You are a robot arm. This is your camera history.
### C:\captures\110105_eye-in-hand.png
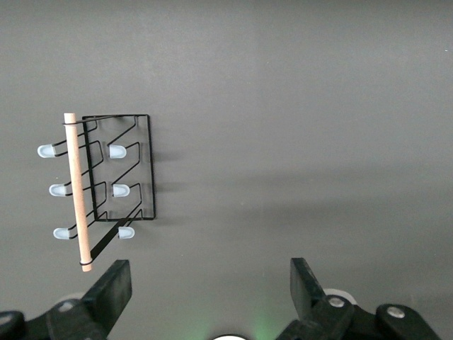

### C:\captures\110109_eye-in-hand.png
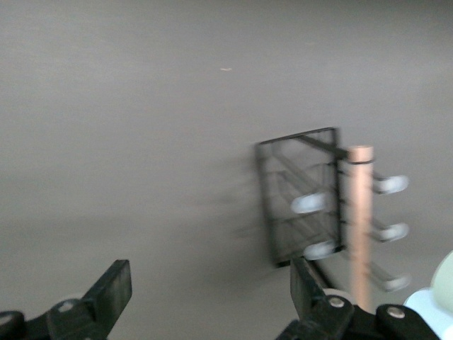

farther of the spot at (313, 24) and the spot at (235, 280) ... The spot at (235, 280).
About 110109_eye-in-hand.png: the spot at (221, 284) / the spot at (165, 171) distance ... 22.8 cm.
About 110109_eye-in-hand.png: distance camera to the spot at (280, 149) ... 44.4 cm.
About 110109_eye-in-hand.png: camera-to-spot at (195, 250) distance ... 46.7 cm.
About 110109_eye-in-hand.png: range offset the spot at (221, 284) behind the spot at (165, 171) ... 6.4 cm.
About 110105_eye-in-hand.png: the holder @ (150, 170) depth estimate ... 58.1 cm.
